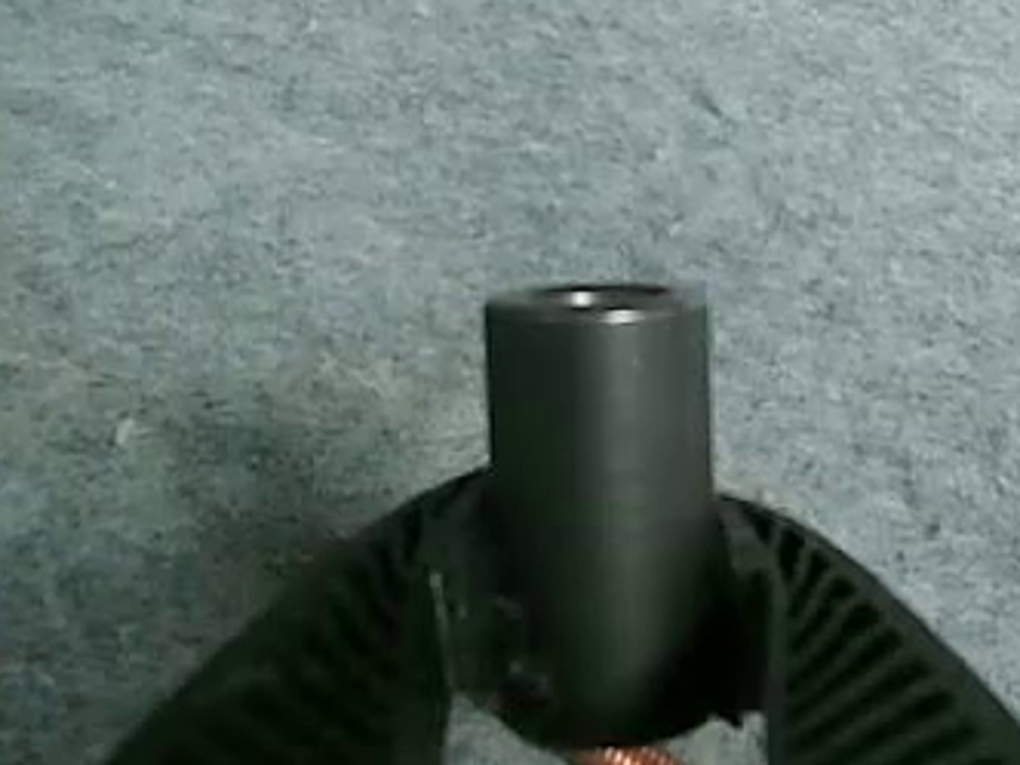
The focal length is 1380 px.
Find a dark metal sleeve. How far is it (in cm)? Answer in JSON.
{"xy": [600, 502], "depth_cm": 11.3}
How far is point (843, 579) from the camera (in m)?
0.116
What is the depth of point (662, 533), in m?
0.115
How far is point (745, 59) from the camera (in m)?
0.341
